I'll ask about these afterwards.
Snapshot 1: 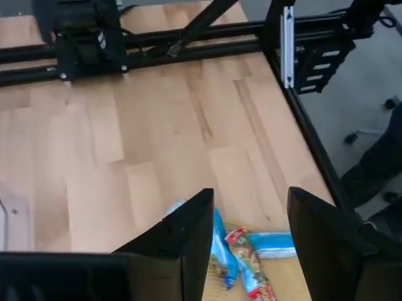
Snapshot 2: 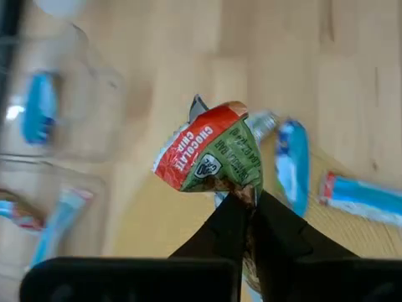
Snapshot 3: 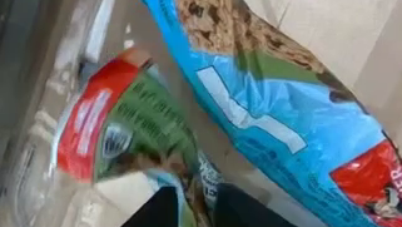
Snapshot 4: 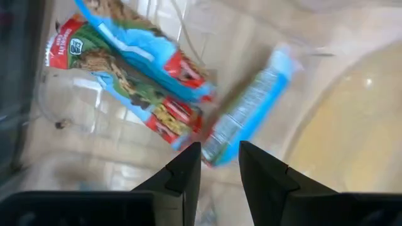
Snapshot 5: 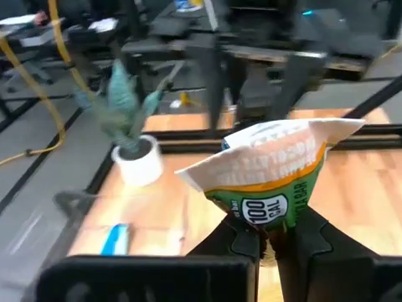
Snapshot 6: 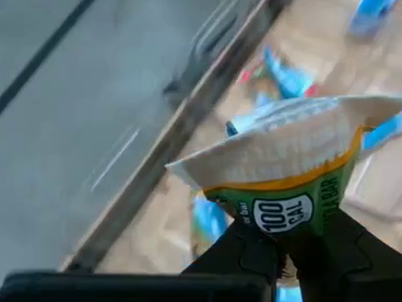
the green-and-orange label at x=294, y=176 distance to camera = 0.071 metres
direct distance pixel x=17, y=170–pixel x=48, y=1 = 0.869 metres
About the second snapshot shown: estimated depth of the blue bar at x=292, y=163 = 0.318 metres
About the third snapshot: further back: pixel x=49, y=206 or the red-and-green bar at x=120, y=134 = pixel x=49, y=206
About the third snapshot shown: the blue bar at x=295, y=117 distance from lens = 0.104 metres
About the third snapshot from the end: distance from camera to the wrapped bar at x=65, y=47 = 0.133 metres
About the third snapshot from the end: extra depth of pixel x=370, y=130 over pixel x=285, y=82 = 0.068 metres
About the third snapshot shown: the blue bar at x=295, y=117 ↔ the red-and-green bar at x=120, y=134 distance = 0.044 metres
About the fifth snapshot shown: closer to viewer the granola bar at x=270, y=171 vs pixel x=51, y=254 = the granola bar at x=270, y=171
